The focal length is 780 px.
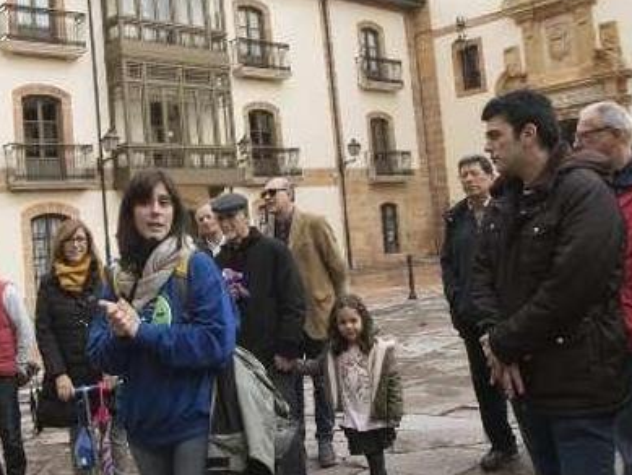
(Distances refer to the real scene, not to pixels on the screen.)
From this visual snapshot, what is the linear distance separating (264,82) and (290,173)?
2547mm

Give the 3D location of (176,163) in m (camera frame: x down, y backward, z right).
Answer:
(-1.74, -17.97, -3.29)

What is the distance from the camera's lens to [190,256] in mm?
2641

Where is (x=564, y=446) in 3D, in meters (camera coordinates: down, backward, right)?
(0.67, -2.74, 0.78)

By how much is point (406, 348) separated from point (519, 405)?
689 centimetres

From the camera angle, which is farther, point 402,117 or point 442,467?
point 402,117

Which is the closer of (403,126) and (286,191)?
(286,191)

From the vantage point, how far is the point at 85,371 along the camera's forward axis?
4337mm

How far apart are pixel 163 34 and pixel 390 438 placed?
1530 cm

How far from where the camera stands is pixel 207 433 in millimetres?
2611

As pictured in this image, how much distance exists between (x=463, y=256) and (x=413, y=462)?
4.29 feet

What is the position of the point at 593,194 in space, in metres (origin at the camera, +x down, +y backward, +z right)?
(-0.15, -2.68, 0.87)

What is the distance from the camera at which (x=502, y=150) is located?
283 centimetres

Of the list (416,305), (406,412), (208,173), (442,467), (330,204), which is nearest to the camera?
(442,467)

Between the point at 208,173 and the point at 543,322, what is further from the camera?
the point at 208,173

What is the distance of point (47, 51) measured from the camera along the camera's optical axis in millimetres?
15558

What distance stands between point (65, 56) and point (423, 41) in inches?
491

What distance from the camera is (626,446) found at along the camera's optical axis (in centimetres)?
388

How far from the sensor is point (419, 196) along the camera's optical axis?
24.5 metres

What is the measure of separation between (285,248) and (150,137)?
13.9 metres

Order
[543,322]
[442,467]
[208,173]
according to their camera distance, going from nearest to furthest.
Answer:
[543,322] → [442,467] → [208,173]

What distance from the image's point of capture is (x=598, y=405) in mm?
2681

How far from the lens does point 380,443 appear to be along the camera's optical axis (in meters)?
4.11
